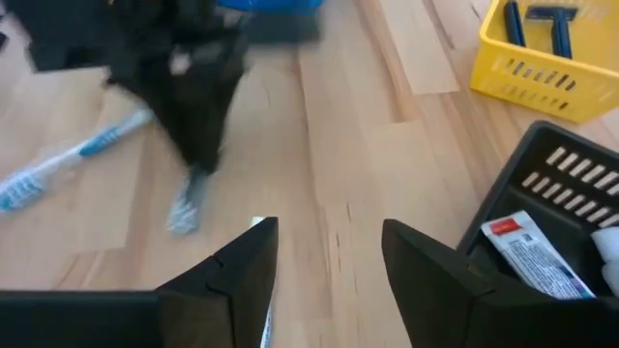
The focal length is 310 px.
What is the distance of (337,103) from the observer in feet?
0.877

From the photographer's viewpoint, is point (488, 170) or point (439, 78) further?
point (439, 78)

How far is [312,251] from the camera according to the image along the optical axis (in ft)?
0.684

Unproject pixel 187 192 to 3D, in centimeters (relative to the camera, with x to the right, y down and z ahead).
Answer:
(-8.7, 1.3, 22.9)

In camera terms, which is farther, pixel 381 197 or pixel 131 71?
pixel 381 197

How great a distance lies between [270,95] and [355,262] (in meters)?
0.159

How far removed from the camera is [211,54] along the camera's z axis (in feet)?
0.593

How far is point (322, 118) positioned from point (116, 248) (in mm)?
181

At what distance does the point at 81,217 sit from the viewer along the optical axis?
230mm

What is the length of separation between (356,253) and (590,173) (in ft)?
0.476

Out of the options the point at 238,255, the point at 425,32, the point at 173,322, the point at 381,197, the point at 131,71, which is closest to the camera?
the point at 173,322

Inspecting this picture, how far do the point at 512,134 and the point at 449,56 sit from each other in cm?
9.3

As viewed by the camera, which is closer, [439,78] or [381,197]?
[381,197]

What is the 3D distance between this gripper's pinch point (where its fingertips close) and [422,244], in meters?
0.033

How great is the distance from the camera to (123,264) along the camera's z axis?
0.694 ft

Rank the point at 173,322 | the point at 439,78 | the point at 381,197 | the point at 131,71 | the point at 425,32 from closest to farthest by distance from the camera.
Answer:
the point at 173,322 → the point at 131,71 → the point at 381,197 → the point at 439,78 → the point at 425,32

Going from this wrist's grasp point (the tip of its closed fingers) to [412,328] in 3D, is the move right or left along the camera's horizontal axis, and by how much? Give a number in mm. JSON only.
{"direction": "right", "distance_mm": 17}

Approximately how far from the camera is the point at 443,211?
21.7 cm

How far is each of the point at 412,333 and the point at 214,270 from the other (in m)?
0.055

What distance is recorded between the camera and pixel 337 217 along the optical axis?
0.719 feet

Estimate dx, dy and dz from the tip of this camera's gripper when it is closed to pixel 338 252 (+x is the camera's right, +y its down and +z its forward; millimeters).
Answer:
(11, 32, 98)

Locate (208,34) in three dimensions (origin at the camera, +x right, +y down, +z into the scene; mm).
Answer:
(-57, -83, 183)

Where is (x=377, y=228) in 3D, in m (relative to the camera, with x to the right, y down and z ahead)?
(0.048, 0.036, 0.214)

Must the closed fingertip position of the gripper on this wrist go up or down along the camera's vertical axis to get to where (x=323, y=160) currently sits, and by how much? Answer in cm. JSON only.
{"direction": "up", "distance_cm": 3.0}

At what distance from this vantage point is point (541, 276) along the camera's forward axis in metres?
0.180

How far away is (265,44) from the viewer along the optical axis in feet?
1.013

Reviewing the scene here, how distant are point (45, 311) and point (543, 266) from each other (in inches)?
8.96
